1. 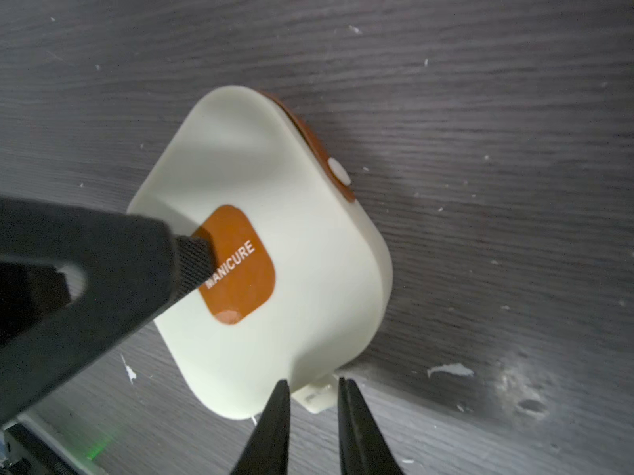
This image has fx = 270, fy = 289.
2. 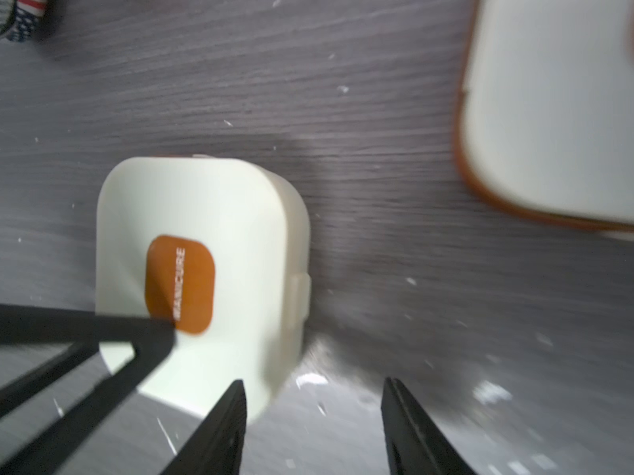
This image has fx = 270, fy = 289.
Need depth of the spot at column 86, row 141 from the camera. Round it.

7 inches

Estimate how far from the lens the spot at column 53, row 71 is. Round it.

7 inches

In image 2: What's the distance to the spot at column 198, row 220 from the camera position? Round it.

4 inches

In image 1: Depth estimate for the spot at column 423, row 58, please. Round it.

4 inches

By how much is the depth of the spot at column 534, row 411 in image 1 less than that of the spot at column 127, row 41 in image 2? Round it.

3 inches

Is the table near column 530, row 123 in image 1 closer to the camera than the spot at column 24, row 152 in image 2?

Yes

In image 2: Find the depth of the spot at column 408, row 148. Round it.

4 inches

